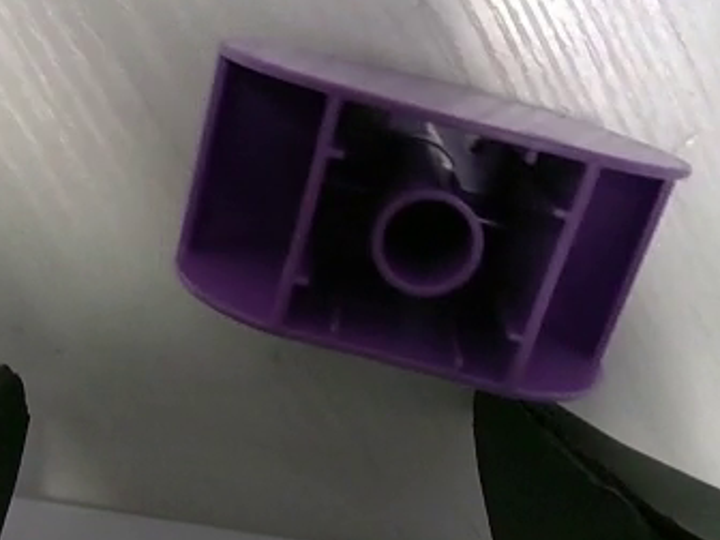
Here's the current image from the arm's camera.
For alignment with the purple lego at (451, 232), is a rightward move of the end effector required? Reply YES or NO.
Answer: YES.
